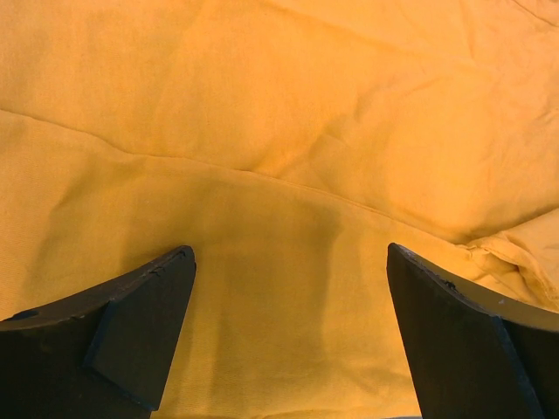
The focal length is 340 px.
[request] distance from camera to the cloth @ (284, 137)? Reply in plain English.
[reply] Around 16.4cm.
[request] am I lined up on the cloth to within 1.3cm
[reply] No.
